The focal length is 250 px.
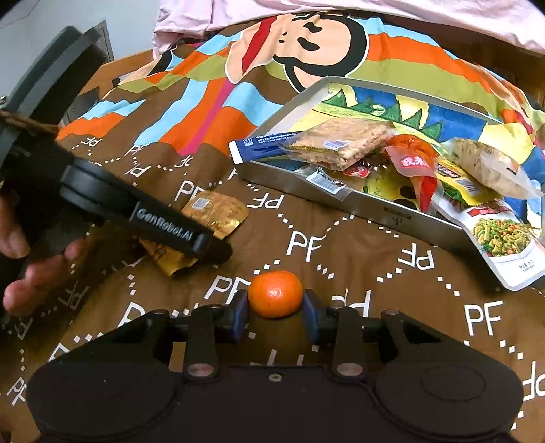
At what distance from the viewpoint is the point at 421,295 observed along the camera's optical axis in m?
0.14

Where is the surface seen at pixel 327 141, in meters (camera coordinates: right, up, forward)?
(0.048, 0.085, 0.218)

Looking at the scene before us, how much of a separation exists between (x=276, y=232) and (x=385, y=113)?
0.26 meters

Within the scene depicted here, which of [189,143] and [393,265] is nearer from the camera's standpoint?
[393,265]

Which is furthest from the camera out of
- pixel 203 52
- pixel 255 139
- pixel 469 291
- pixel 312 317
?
pixel 203 52

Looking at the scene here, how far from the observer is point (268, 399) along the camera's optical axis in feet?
0.15

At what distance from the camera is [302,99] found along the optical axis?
336mm

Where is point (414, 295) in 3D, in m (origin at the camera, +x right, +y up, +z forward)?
(0.091, -0.040, 0.146)

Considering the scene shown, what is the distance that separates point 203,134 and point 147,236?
0.26 m

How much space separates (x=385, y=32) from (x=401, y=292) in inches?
20.06

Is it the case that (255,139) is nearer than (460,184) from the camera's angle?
No

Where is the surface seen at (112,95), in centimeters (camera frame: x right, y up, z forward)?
(-35.4, 30.4, 40.9)

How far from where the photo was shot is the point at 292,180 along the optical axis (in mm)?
234

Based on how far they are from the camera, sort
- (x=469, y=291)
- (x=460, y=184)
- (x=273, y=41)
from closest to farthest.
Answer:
(x=469, y=291), (x=460, y=184), (x=273, y=41)

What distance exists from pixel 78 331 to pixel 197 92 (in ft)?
1.39

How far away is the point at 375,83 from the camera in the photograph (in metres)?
0.33

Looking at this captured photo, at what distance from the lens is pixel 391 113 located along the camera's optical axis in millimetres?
322

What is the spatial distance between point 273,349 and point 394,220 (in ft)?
0.45

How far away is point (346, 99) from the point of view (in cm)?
36.1

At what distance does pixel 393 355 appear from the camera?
0.211 feet

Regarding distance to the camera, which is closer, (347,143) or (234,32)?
(347,143)

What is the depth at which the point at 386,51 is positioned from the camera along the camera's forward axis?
13.64 inches

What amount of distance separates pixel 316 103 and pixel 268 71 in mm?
103
